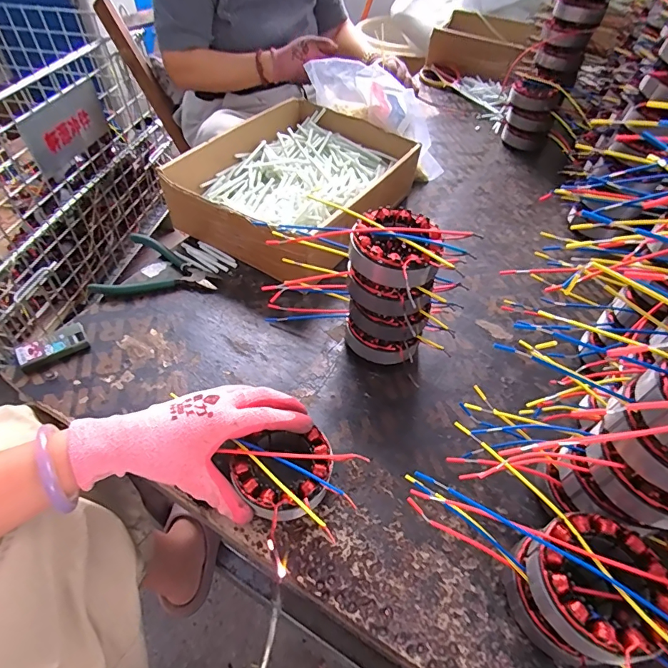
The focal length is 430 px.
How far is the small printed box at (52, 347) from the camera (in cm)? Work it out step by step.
Opposite edges: (17, 362), (85, 333)
True size across the view ≈ 8.1 cm
Apparent size = √((85 - 17)² + (362 - 333)²) = 74 px
Depth = focal length × true size / apparent size = 430 × 8.1 / 74 = 47.1 cm
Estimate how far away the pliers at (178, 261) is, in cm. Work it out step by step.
Opposite edges: (88, 286), (216, 286)
True size across the view ≈ 16.7 cm
Apparent size = 216 - 88 = 128 px
Depth = focal length × true size / apparent size = 430 × 16.7 / 128 = 56.1 cm
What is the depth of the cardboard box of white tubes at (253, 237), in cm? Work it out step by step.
Opposite edges: (158, 181), (414, 181)
True size across the view ≈ 38.0 cm
Apparent size = 414 - 158 = 256 px
Depth = focal length × true size / apparent size = 430 × 38.0 / 256 = 63.8 cm
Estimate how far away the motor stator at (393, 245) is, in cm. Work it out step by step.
Opposite edges: (353, 249), (442, 250)
True size across the view ≈ 8.4 cm
Apparent size = √((442 - 353)² + (250 - 249)²) = 89 px
Depth = focal length × true size / apparent size = 430 × 8.4 / 89 = 40.6 cm
